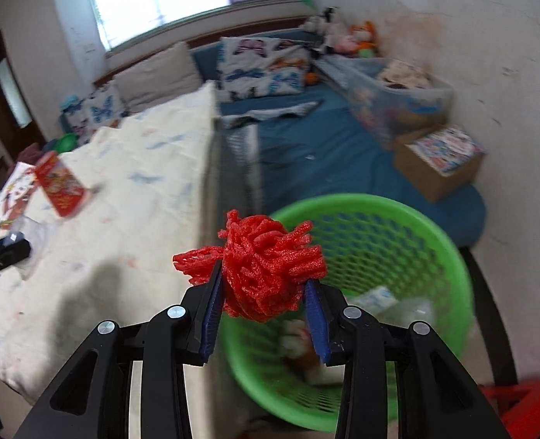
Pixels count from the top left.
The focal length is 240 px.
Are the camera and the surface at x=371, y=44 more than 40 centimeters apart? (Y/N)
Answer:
Y.
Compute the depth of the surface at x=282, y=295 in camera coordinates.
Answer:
9.9 centimeters.
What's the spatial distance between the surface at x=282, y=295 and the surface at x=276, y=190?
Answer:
64.2 centimeters.
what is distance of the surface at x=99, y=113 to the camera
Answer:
128.8 centimeters.
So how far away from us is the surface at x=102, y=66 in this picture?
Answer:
154.2 centimeters.
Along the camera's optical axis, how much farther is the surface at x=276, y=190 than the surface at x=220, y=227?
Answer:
43.2 centimeters.
